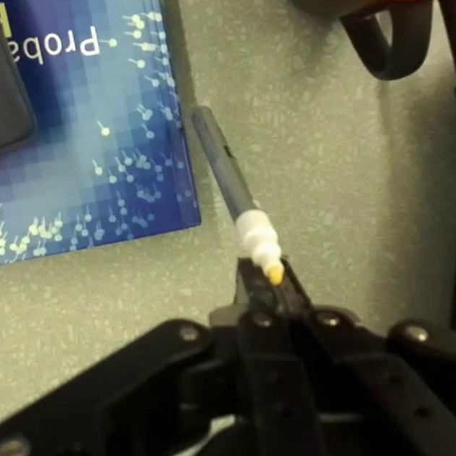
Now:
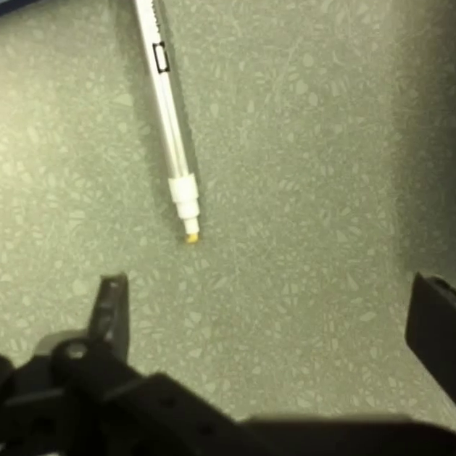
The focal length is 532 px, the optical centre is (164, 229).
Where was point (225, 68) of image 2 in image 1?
hidden
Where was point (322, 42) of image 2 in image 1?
[320, 276]
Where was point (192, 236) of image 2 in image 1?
hidden
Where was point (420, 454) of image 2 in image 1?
on the gripper
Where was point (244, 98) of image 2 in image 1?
hidden
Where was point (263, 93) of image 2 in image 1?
hidden
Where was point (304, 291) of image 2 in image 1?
hidden
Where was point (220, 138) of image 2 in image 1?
hidden
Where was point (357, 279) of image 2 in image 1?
hidden
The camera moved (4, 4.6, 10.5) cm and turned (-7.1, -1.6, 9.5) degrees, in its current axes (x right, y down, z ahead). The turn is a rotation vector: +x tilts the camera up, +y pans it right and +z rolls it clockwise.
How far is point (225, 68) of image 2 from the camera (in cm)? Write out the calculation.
Same point in image 1: hidden, so can't triangulate
Depth ≈ 20.9 cm
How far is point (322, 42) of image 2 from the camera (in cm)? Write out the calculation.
Same point in image 1: (320, 276)
Lens distortion: small
Corrected for the turn = (320, 276) rotated by (7.1, 1.6, -9.5) degrees = (336, 183)
Shift in y = 183 - 42 = 141 px
Pixels from centre = 183 - 229 = -46 px
Depth = (focal length × move down - pixels from centre × move ahead) / shift = (532 × 4.6 - (-46) × 10.5) / 141 = (2447.2 - (-483)) / 141 = 2930.2 / 141 = 20.8 cm
